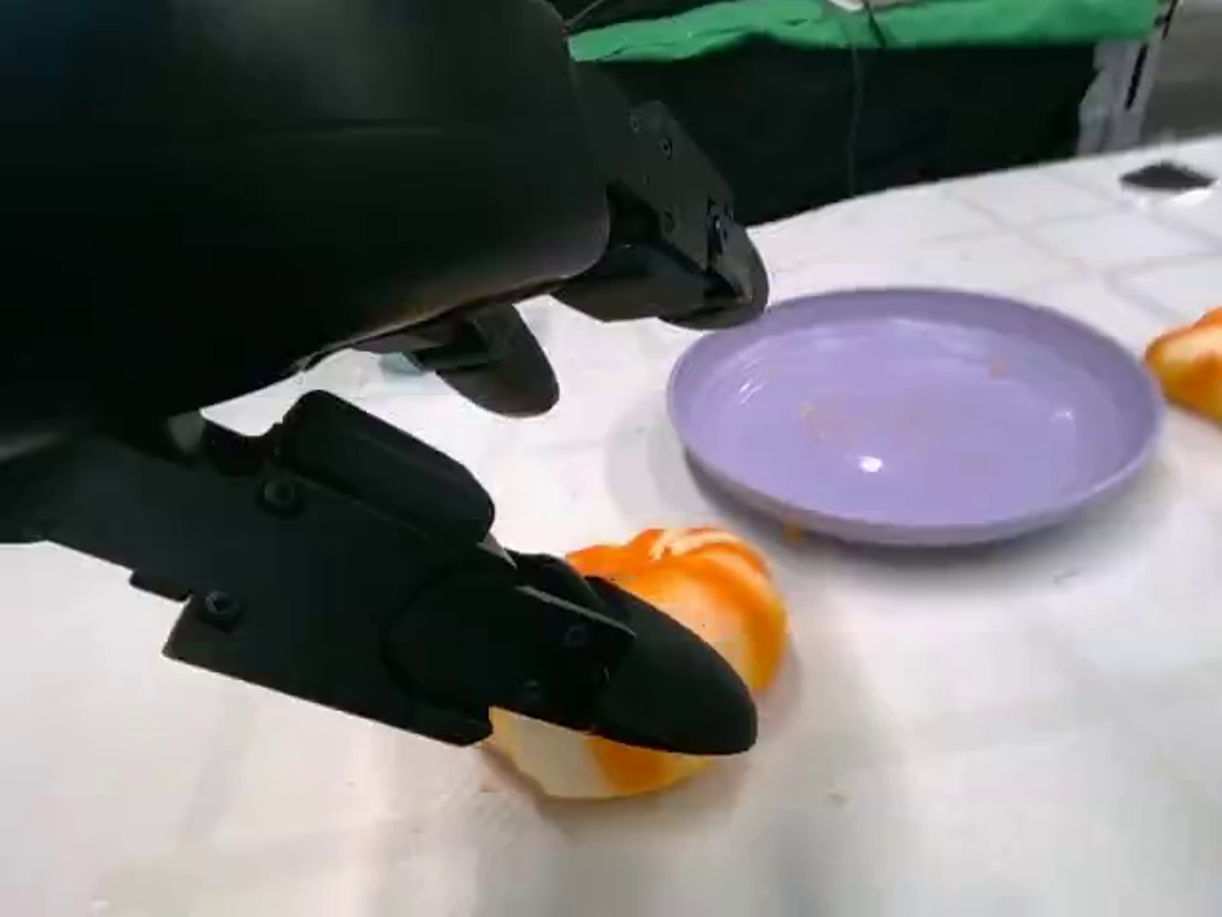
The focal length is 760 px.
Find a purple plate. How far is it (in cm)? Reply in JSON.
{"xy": [871, 415], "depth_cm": 35.1}
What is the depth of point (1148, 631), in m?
0.24
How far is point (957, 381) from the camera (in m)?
0.36
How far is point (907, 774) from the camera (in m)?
0.21
